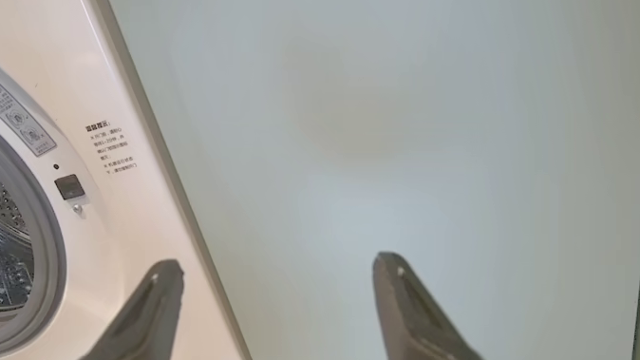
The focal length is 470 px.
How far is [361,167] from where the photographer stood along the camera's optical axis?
16.68 inches

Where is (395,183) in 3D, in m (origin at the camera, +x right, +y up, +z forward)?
(0.067, -0.004, 0.433)

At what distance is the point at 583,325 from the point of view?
51.8 cm

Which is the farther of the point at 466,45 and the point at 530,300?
the point at 530,300

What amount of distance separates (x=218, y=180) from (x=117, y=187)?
93 millimetres

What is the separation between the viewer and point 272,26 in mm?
371

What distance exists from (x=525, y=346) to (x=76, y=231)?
1.631ft

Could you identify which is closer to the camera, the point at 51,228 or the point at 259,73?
the point at 259,73

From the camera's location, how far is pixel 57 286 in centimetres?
47.3

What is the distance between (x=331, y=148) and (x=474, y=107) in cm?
12.4

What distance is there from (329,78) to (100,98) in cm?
19.1

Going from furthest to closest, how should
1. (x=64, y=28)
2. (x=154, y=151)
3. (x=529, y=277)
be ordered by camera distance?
(x=529, y=277) → (x=154, y=151) → (x=64, y=28)

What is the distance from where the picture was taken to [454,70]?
0.397 m

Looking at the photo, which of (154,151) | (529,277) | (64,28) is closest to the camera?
(64,28)

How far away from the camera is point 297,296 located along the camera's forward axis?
47.5 cm

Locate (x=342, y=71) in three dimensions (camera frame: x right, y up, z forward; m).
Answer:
(0.017, 0.087, 0.389)

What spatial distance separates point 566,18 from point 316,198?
247 mm

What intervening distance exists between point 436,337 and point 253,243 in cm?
38.0

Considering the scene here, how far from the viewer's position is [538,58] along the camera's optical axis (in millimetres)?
398

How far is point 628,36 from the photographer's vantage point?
15.56 inches

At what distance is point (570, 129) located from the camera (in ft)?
1.393

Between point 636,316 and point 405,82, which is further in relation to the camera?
point 636,316

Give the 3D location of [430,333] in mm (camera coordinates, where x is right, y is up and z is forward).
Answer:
(18, -26, 79)
